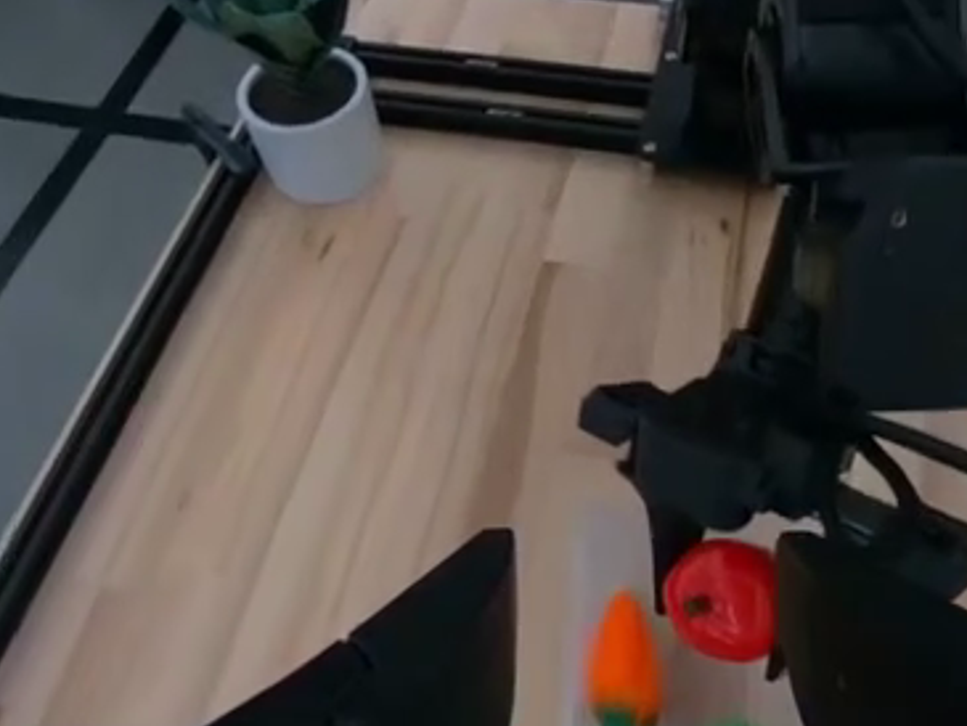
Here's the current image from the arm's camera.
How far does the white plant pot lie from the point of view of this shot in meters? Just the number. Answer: 0.637
